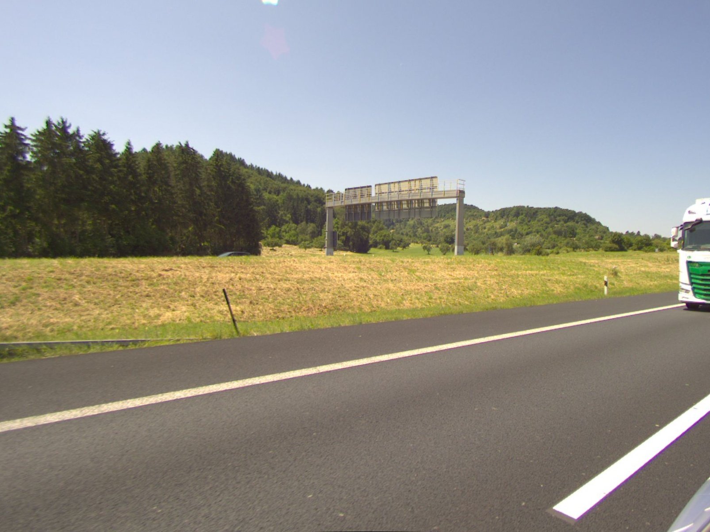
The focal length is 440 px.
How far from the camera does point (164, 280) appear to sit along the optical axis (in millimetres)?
13935

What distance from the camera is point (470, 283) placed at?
21376mm

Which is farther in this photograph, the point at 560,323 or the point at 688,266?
the point at 688,266

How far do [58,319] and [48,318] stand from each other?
273 mm

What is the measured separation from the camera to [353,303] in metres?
15.6

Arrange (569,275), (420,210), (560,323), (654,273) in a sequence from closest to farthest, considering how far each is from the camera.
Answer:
(560,323) < (569,275) < (654,273) < (420,210)

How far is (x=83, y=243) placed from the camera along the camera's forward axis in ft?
191

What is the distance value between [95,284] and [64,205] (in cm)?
4996

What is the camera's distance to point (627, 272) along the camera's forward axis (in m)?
36.4

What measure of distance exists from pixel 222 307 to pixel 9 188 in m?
51.7

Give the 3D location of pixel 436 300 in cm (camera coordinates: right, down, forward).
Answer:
(336, 137, 1796)

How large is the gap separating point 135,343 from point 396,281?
1272cm

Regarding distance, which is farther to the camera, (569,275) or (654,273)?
(654,273)

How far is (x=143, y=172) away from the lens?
6865 cm

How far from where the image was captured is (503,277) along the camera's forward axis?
80.7 feet

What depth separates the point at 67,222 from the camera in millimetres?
56934

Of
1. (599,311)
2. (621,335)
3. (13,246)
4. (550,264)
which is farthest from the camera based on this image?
(13,246)

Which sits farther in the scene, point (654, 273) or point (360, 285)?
point (654, 273)

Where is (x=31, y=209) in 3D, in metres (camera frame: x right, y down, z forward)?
(-36.84, -6.22, 51.50)

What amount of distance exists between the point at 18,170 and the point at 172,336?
5446cm

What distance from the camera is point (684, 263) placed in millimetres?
14725

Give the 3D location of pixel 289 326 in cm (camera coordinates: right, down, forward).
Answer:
(-154, 136, 1039)

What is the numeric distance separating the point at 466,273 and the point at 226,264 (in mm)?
12652
